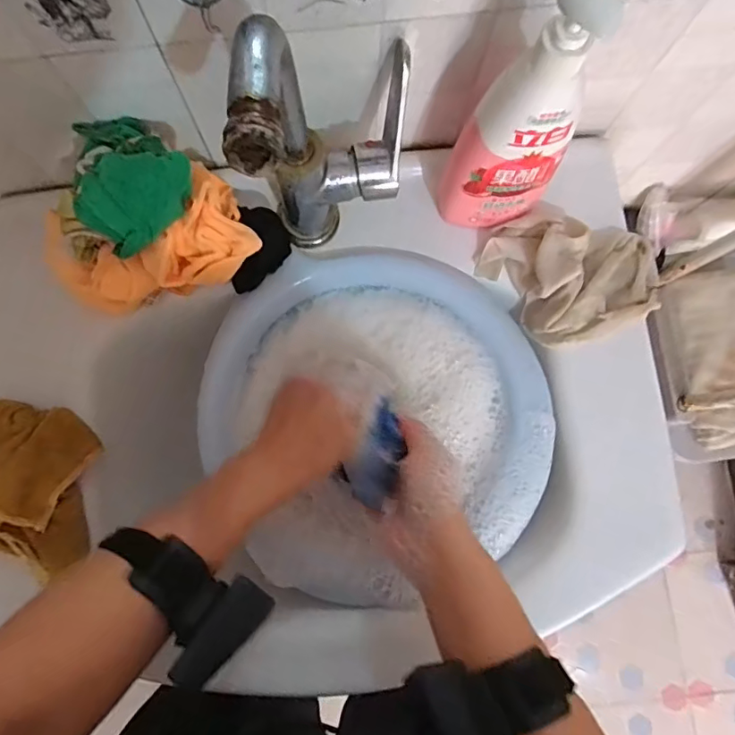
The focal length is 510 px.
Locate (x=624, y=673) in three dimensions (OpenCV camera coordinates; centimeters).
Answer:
(57.9, 69.2, 118.6)

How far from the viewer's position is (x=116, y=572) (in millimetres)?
298

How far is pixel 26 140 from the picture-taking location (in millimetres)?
406

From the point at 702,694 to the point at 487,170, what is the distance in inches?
53.47

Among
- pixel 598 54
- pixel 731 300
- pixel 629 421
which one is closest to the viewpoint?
pixel 598 54

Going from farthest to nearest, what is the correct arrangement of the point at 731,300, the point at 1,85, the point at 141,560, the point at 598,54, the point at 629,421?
the point at 731,300, the point at 629,421, the point at 598,54, the point at 1,85, the point at 141,560

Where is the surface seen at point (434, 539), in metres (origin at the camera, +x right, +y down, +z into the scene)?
(0.044, 0.116, 0.348)

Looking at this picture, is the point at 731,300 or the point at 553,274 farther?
the point at 731,300

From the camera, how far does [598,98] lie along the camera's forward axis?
0.451m

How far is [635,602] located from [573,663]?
0.683 ft

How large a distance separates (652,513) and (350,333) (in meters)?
0.301

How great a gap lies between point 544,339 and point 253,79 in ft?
1.107

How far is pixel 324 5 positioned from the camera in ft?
1.059

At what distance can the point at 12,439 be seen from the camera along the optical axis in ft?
1.339

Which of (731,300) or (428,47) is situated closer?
(428,47)

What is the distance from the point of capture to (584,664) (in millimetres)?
1174

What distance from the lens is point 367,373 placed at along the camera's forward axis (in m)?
0.410

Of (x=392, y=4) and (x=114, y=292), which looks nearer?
(x=392, y=4)

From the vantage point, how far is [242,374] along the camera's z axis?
0.469m

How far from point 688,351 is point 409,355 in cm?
46.2

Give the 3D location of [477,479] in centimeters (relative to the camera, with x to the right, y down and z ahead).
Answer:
(9.5, 9.7, 45.0)

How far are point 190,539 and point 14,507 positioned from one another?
7.33 inches

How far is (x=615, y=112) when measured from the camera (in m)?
0.474
